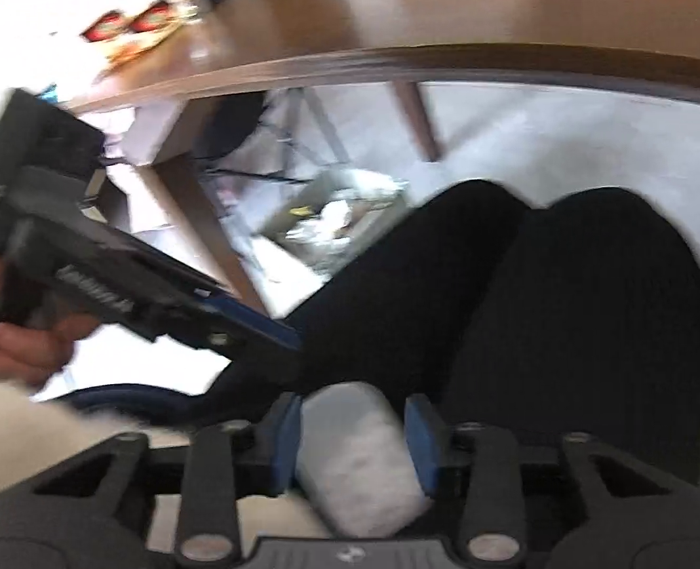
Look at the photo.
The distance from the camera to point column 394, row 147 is 152 cm.
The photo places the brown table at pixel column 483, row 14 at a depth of 23 cm.
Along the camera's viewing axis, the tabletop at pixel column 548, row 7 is 21 cm out.
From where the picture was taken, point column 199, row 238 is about 81 cm away.
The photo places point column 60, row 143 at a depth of 21 cm.
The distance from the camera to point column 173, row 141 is 68 cm.
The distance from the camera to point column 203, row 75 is 36 cm.
